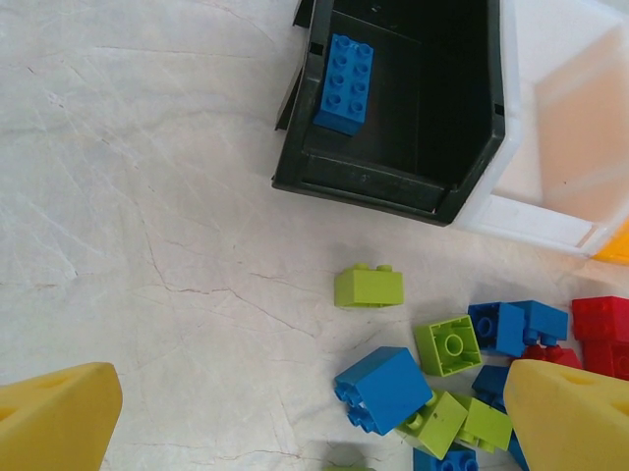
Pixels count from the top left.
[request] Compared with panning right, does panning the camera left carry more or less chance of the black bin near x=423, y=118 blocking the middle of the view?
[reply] Less.
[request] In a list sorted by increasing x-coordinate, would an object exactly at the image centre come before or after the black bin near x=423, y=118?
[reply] Before.
